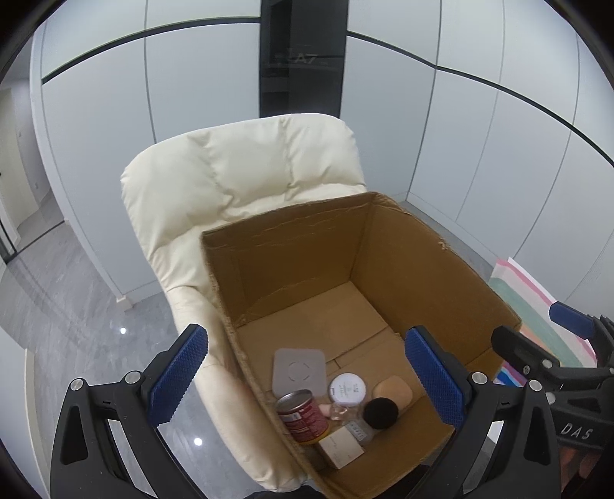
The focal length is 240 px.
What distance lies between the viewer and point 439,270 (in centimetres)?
29.4

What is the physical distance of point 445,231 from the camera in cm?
139.6

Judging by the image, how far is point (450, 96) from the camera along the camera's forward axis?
3.192ft

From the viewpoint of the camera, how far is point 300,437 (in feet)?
0.781

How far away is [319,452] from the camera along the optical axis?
0.789ft

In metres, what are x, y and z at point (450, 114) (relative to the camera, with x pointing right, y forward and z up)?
(0.894, 1.048, 0.889)

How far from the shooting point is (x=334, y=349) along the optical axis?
1.266 ft

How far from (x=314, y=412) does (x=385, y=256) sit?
267mm

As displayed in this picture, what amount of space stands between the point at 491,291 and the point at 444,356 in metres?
0.234

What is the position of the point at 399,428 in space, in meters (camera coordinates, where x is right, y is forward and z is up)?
(0.133, 0.250, -0.239)

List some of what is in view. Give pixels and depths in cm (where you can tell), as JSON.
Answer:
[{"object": "striped cloth", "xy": [537, 315]}, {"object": "cream armchair", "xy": [238, 180], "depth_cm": 42.7}, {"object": "beige sponge", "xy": [392, 390], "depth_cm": 31.7}, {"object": "open cardboard box", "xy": [415, 246], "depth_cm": 32.1}, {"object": "red tin can", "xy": [303, 417], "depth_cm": 24.4}, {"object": "white round lid", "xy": [347, 389], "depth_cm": 31.8}]

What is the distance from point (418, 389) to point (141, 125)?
97.0 cm

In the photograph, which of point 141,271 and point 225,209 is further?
point 141,271

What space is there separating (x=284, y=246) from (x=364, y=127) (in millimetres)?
1012

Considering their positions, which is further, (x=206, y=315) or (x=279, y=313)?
(x=279, y=313)

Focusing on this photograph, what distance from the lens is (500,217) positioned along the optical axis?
1.044m

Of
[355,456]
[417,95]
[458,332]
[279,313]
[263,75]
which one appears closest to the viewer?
[355,456]

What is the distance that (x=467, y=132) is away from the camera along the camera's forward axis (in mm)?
1015
